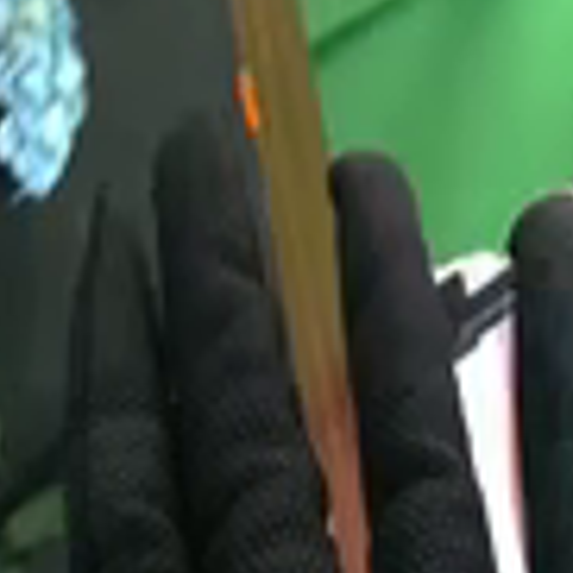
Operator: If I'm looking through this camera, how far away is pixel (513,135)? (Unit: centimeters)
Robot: Roughly 139 cm.
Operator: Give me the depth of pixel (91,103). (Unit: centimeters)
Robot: Roughly 29 cm.
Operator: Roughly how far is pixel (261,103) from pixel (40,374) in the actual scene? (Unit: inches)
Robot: Roughly 9 in.
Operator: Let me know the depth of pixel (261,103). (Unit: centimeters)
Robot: Roughly 45 cm.
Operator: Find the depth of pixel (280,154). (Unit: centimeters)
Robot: Roughly 46 cm.
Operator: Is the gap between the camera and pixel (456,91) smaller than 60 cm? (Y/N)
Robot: N.
